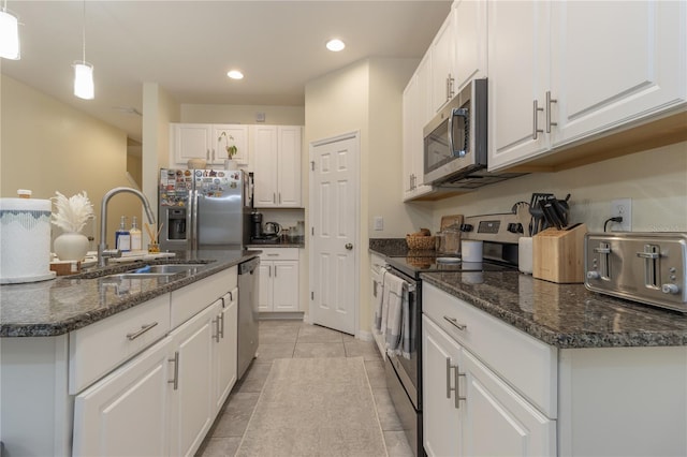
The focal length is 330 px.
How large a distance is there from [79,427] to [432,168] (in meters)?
2.03

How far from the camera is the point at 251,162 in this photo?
166 inches

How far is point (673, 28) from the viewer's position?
0.72 metres

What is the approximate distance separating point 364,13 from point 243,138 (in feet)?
7.25

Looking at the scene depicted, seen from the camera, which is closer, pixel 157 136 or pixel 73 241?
pixel 73 241

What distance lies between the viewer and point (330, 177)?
3.56 meters

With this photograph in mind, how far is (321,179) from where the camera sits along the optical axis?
11.9ft

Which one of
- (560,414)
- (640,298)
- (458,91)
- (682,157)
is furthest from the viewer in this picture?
(458,91)

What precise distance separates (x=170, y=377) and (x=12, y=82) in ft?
15.3

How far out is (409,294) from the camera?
158 cm

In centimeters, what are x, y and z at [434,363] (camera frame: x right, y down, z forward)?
(36, 54, 133)

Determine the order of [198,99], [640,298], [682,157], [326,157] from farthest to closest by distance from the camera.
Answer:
[198,99], [326,157], [682,157], [640,298]

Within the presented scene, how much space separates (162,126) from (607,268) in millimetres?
4387

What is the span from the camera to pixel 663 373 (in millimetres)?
665

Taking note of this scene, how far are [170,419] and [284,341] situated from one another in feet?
6.60

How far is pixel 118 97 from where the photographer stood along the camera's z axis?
436 cm

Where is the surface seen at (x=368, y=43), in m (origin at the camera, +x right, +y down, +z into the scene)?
(0.23, -1.70, 3.03)

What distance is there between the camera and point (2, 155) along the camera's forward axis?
3680mm

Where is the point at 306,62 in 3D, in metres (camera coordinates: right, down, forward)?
(-0.38, -1.70, 3.39)

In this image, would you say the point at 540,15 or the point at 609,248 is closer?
the point at 609,248

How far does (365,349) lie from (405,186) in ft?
5.03

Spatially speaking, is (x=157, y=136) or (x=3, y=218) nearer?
(x=3, y=218)

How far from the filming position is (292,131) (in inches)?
165
